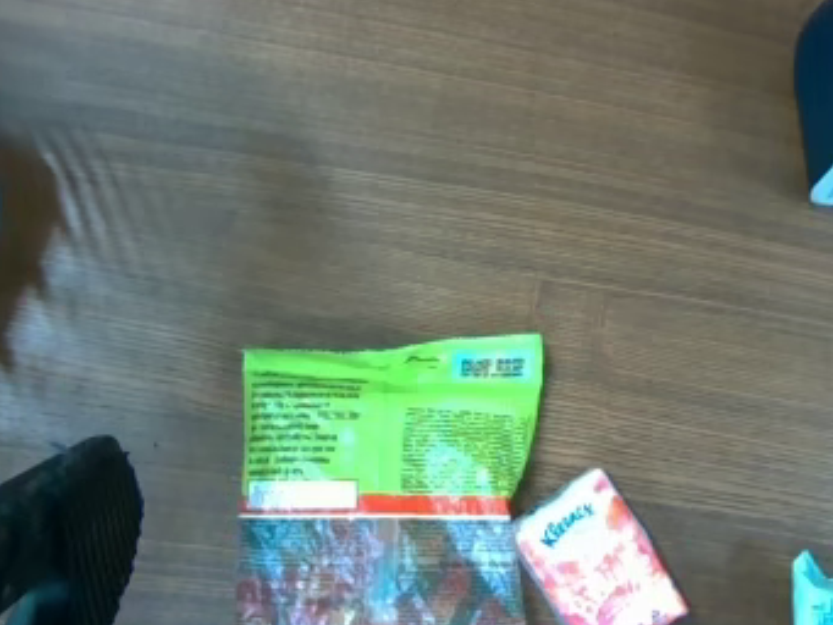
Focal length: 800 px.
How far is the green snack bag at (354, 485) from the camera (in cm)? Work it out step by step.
True span ≈ 12.1 cm
Edge pixels: (243, 485), (514, 485)
Apparent span = 514 - 243 = 271 px
Depth = focal length * true span / apparent span = 800 * 12.1 / 271 = 35.7 cm
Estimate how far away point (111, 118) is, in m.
0.416
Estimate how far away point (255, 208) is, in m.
0.414
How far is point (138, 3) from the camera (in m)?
0.440
